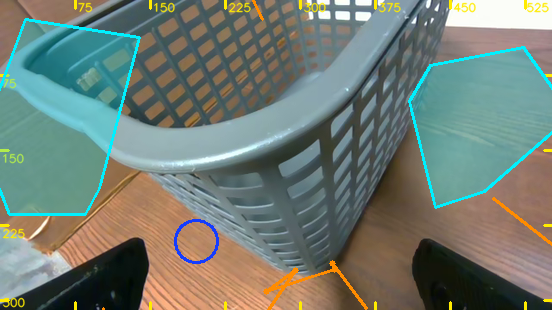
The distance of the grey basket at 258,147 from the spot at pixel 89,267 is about 2.3 inches.
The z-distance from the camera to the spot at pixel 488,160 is 14.5 inches.
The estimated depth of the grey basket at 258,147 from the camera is 3.8 inches.
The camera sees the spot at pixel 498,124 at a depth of 15.9 inches.
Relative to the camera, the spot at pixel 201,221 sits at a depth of 16.3 inches.
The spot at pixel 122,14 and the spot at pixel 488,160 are 18.8 inches apart.
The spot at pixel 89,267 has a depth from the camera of 2.8 inches.
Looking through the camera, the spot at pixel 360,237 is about 13.4 inches away.
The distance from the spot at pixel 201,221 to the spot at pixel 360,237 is 8.9 inches.
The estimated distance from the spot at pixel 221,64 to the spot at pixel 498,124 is 16.4 inches.
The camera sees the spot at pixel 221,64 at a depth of 16.2 inches.
